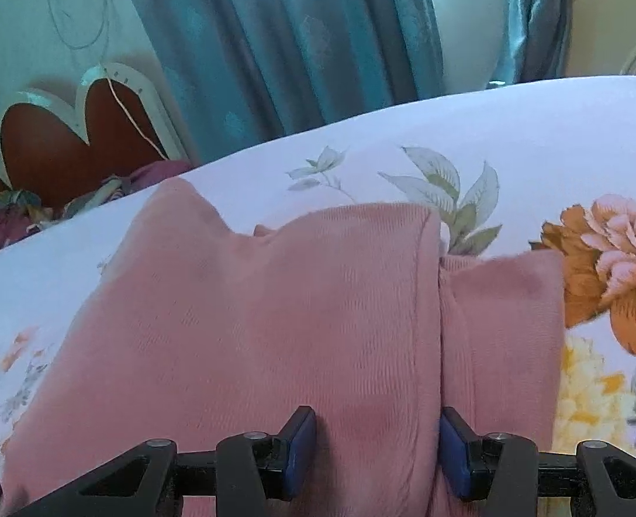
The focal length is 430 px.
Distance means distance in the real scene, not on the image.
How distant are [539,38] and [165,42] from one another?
1.057 m

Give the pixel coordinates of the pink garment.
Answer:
(272, 317)

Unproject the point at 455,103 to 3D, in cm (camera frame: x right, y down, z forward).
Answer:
(12.7, -15.3, 38.9)

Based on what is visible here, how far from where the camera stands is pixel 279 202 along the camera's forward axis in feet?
1.114

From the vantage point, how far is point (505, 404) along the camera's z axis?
128mm

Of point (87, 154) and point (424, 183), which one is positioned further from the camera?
point (87, 154)

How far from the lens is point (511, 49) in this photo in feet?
3.153

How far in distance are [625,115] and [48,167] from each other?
1.971 metres

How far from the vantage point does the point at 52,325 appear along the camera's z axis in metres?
0.331

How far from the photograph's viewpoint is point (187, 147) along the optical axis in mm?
1481

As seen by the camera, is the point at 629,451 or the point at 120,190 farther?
the point at 120,190

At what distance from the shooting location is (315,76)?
1176 millimetres

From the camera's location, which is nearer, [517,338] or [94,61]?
[517,338]

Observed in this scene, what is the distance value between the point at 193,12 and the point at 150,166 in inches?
23.27

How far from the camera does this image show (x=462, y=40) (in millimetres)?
1057

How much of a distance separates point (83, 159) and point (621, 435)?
1.842 meters

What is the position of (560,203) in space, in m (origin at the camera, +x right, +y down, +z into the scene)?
(0.143, -0.037, 0.232)

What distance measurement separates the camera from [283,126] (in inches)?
50.47
